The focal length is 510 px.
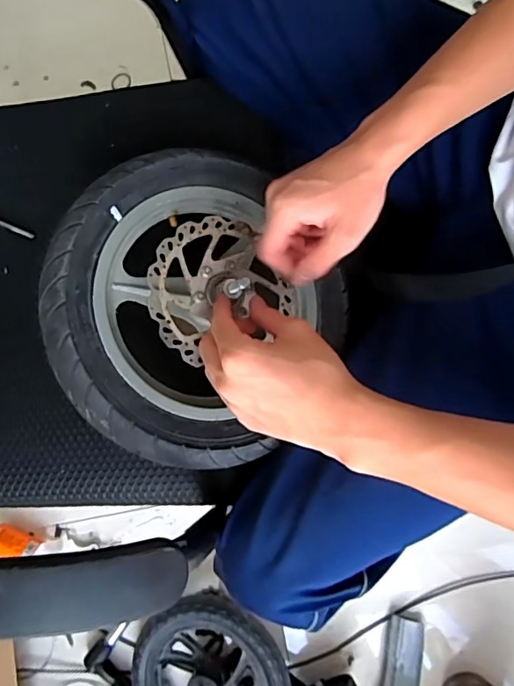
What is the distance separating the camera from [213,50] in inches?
19.88

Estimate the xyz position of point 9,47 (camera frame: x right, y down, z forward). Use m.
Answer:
(-0.527, -0.629, 0.973)

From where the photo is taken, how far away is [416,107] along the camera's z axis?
36.5cm

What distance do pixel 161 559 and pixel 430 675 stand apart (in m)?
0.849

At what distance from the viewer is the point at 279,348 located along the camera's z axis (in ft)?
1.153

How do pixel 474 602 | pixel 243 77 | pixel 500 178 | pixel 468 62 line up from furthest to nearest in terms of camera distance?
pixel 474 602 → pixel 243 77 → pixel 500 178 → pixel 468 62

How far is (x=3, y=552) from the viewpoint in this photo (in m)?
0.879

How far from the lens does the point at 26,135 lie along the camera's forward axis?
553mm

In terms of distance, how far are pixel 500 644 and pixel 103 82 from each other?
1325 mm

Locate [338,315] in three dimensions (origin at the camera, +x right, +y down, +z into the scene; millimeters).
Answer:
(78, -30, 508)

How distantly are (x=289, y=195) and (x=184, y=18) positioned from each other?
0.268m

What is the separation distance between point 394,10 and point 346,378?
1.258 feet

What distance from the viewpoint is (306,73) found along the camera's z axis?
1.626 ft

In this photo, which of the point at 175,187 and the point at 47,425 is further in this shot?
the point at 47,425

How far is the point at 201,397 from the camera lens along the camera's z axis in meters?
0.462

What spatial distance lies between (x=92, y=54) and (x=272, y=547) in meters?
1.026

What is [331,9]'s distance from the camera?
0.490m

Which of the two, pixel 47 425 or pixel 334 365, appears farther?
pixel 47 425

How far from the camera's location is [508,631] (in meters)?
0.999

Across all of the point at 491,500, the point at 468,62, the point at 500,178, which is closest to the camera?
the point at 491,500

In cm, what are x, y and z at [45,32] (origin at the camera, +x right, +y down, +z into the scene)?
(-44.0, -64.7, 95.7)

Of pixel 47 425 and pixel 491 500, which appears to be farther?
pixel 47 425

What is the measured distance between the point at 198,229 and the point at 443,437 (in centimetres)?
25.2
